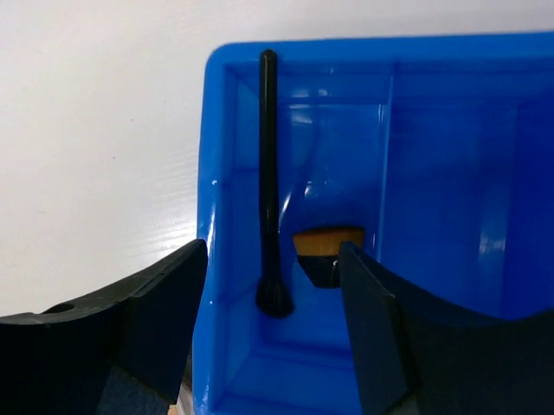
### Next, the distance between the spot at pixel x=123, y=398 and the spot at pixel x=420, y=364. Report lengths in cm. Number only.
6.5

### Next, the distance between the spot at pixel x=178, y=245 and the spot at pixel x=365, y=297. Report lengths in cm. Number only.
19.8

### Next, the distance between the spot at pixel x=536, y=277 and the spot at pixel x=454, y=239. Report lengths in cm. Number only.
4.8

